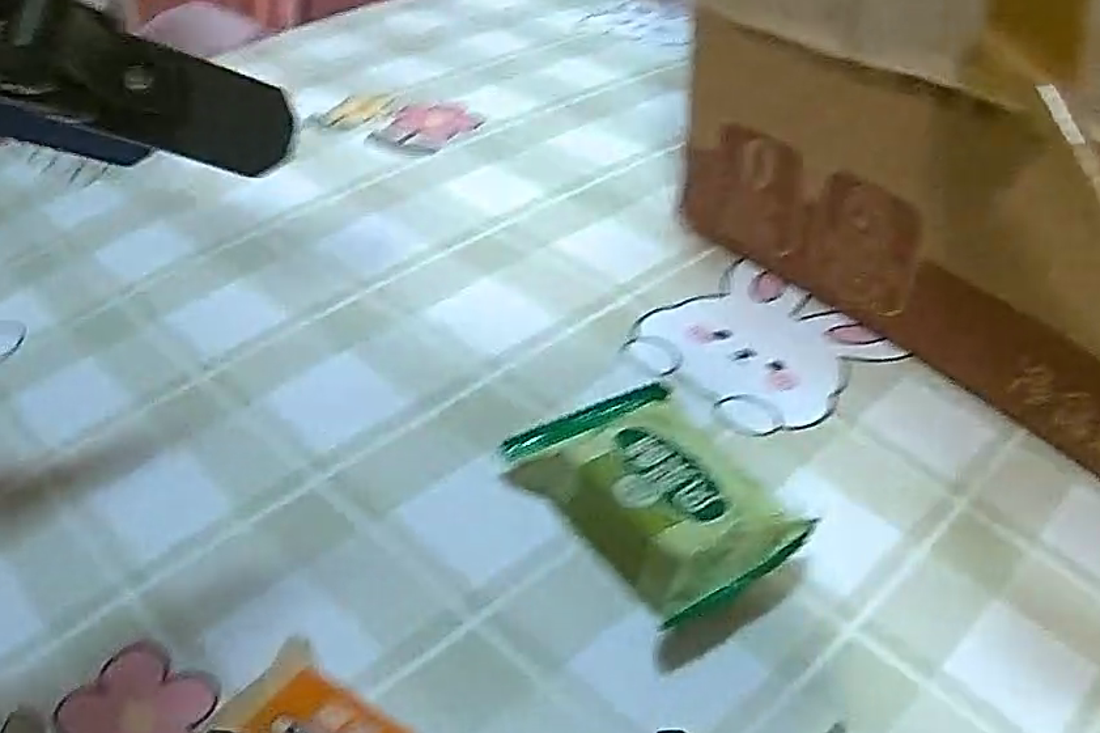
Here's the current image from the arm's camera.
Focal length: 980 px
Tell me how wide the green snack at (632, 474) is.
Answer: I'd say 3.9 cm.
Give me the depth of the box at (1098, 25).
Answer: About 17.2 cm.
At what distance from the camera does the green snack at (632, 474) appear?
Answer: It's about 23.4 cm away.
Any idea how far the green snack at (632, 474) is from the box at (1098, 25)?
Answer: I get 16.5 cm.
